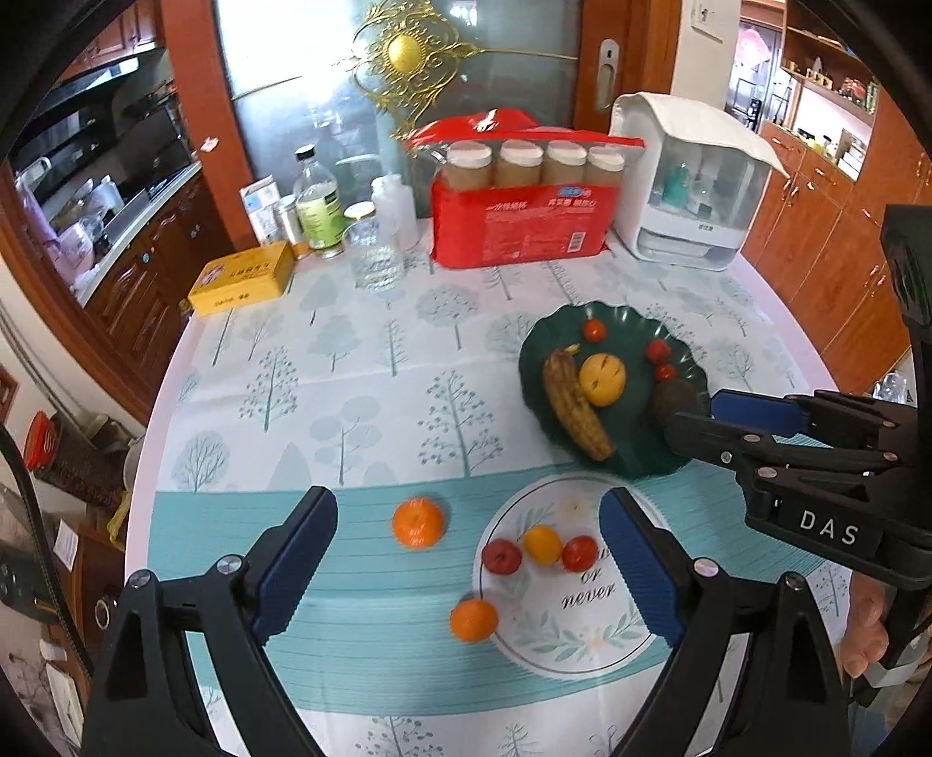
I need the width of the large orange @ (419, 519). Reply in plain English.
Measured across, the large orange @ (419, 519) comes to 1.7 inches.
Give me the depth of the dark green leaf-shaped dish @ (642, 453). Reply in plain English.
The distance from the camera to the dark green leaf-shaped dish @ (642, 453) is 13.4 inches.
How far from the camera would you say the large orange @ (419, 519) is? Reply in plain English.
The camera sees the large orange @ (419, 519) at a depth of 11.2 inches.
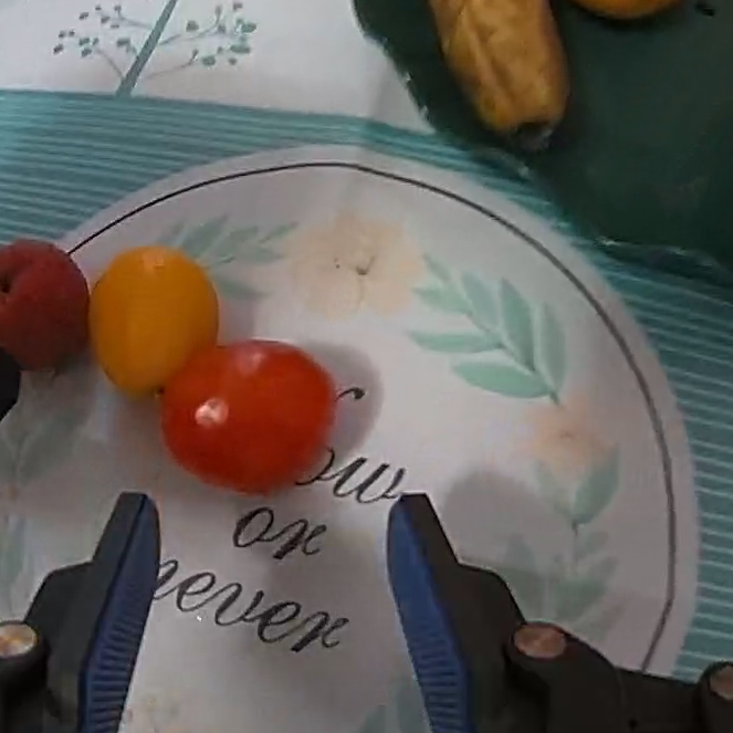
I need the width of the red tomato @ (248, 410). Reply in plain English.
Measured across, the red tomato @ (248, 410) comes to 1.4 inches.
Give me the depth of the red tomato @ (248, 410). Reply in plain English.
The distance from the camera to the red tomato @ (248, 410) is 5.3 inches.
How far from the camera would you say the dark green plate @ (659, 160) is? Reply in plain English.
The camera sees the dark green plate @ (659, 160) at a depth of 6.3 inches.
